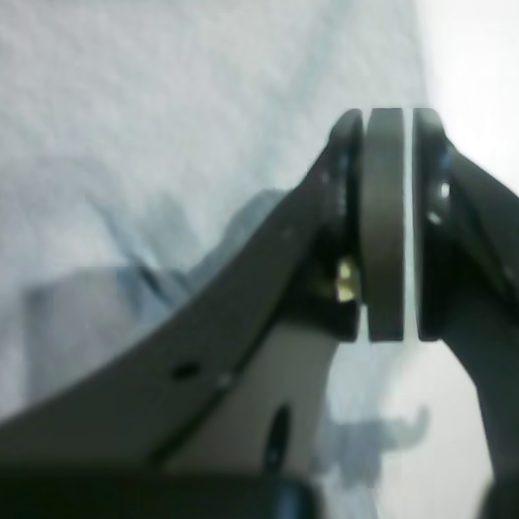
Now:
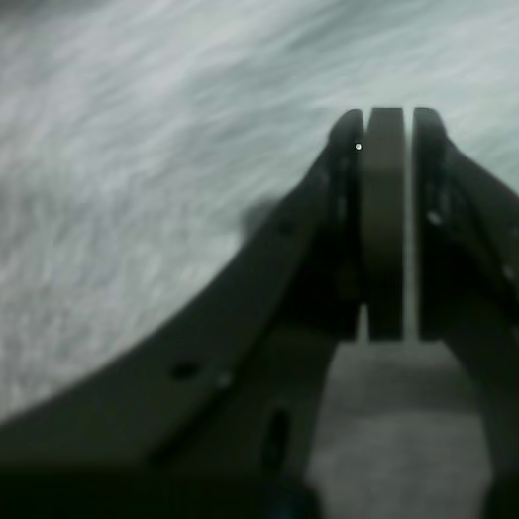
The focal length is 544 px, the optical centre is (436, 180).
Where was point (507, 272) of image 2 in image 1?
on the gripper
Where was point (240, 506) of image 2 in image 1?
on the gripper
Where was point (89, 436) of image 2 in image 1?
on the gripper
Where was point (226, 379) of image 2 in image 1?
on the gripper
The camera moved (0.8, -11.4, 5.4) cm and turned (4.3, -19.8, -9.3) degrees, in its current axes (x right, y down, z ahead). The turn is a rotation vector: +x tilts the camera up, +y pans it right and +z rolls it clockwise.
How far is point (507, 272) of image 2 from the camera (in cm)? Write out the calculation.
Match in image 1: it moves with the camera, so can't triangulate
Depth by eye ≈ 7.3 cm
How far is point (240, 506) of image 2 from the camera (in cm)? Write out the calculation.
Match in image 1: it moves with the camera, so can't triangulate
Depth by eye ≈ 3.7 cm
